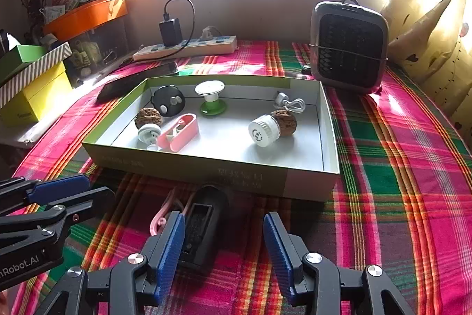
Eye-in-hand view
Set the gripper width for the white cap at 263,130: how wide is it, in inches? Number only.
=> 1
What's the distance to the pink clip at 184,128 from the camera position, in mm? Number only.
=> 213
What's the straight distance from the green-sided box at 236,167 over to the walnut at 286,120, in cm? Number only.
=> 8
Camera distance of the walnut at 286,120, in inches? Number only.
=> 8
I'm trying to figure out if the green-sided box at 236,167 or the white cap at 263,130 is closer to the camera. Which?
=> green-sided box
